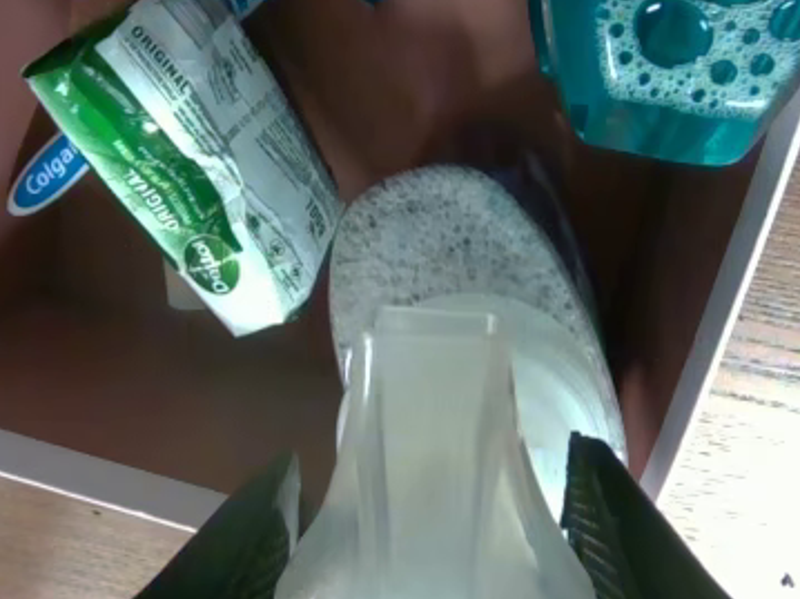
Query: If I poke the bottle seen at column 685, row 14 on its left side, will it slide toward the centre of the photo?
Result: no
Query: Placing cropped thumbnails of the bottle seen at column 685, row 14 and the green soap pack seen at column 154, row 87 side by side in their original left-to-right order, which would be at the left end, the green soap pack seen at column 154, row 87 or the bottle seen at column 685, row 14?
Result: the green soap pack
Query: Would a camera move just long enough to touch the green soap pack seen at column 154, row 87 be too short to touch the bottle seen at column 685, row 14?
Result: no
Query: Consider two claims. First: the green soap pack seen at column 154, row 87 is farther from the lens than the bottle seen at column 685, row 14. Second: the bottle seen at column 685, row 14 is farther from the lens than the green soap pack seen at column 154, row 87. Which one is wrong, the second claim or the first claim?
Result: the second claim
